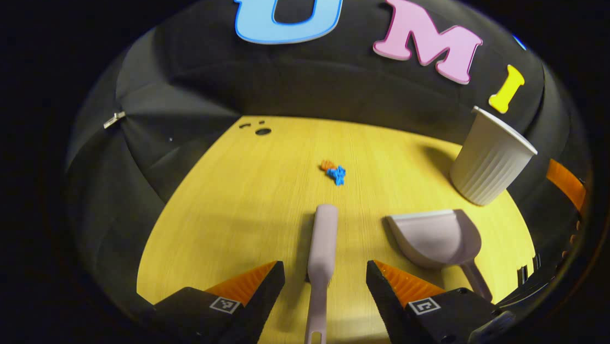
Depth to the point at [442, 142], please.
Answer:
~0.581 metres.
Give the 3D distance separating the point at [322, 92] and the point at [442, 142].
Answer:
~0.559 metres.
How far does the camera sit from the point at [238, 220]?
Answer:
~0.298 metres.
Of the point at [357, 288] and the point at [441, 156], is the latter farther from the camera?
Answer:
Yes.
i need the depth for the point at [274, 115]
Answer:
~0.622 metres.
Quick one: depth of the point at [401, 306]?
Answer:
~0.059 metres.
